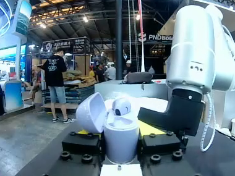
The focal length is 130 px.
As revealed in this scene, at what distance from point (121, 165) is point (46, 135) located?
185.2 cm

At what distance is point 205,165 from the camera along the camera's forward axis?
9.90 inches

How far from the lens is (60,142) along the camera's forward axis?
430 mm

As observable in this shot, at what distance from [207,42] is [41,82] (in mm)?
3909

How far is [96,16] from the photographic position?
16.778ft

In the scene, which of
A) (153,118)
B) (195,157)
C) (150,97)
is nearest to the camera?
(153,118)

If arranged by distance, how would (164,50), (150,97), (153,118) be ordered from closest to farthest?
(153,118) < (150,97) < (164,50)

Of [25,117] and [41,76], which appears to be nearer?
[25,117]

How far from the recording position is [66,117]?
8.273 feet

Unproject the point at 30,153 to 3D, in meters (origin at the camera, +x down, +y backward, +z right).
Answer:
(0.826, -1.165, -1.037)

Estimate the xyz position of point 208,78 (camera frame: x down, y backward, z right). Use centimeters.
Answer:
(-1.2, -18.8, 16.0)

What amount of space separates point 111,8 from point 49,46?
3.451 meters

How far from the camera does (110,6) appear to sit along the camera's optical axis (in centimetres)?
488.0

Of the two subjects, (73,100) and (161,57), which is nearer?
(73,100)

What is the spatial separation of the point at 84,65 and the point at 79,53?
26.45 inches

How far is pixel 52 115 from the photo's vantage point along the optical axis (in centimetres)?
270.5

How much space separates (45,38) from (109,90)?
19.684 feet

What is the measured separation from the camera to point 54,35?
5.631 metres

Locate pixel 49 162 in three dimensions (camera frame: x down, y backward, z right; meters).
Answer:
(0.225, -0.300, -0.200)

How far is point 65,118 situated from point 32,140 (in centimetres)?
104.0

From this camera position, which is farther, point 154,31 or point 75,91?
point 154,31

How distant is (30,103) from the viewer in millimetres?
3058

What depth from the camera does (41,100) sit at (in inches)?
125.41
